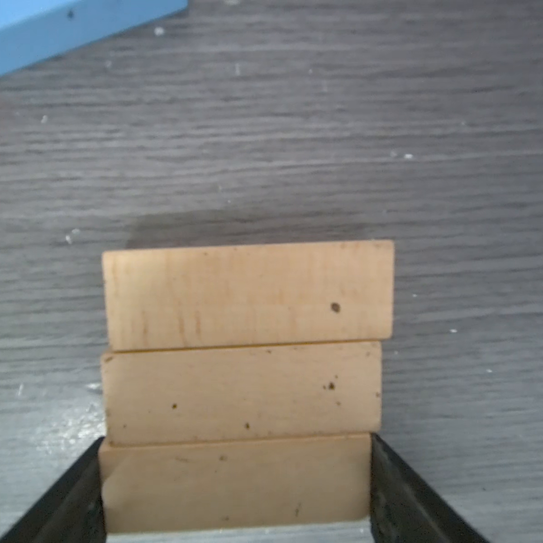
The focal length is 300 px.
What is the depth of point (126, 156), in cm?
8.7
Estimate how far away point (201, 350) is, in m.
0.074
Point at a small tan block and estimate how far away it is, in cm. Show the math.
Pixel: (269, 481)
Opposite edges: (102, 487), (369, 479)
Size in the image = sqrt((369 - 102)^2 + (487 - 479)^2) = 267 px
Real size ≈ 6.8 cm
Depth = focal length * real size / size in the image = 300 * 6.8 / 267 = 7.6 cm
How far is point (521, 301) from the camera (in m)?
0.092
